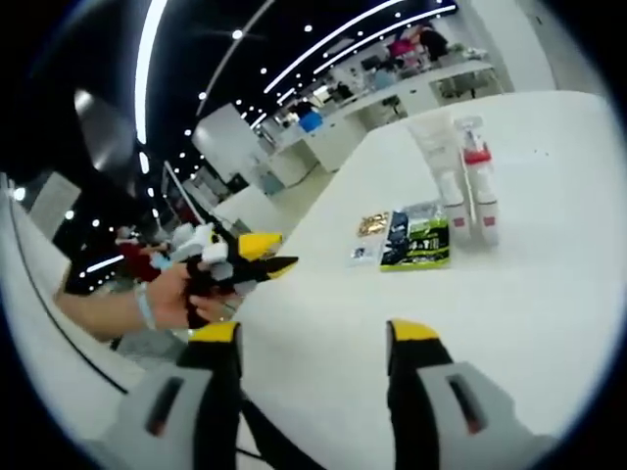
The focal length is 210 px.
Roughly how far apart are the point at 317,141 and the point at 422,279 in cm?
278.8

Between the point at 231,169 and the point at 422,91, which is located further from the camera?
the point at 231,169

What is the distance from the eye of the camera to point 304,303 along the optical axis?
0.374 m

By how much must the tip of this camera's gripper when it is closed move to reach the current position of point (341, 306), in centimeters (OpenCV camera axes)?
(3.1, 6.4, 18.8)

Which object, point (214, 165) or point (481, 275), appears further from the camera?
point (214, 165)

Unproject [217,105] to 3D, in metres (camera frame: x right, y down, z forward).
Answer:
(-2.264, -2.982, 3.713)

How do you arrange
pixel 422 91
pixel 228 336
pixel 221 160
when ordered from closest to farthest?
pixel 228 336
pixel 422 91
pixel 221 160

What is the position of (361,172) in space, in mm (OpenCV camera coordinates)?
(153, -201, 654)

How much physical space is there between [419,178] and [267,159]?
350.9 cm

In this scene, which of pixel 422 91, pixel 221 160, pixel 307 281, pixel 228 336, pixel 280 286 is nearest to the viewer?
pixel 228 336

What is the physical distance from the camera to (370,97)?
240.0cm

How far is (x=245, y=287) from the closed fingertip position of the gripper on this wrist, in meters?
0.171

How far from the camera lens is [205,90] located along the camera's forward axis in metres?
2.708

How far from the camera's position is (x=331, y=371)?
0.235 m

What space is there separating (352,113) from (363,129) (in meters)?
0.410

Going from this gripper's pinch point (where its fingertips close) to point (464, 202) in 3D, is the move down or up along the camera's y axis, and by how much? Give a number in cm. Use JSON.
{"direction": "up", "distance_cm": 9.3}

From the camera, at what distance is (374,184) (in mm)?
539

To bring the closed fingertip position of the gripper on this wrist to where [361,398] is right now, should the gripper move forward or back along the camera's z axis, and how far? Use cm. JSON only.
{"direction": "forward", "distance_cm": 5.5}

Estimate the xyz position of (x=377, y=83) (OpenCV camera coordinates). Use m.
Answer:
(1.060, -2.541, 2.694)

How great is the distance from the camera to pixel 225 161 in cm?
402.5

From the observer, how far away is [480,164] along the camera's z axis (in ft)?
0.561

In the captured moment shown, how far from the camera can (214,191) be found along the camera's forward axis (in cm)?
474.8

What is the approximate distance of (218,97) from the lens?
342.8 cm

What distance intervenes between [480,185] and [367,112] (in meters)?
3.186

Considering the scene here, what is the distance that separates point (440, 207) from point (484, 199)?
0.494ft

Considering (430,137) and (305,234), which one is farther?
(305,234)

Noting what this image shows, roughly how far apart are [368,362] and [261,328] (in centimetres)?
25.0
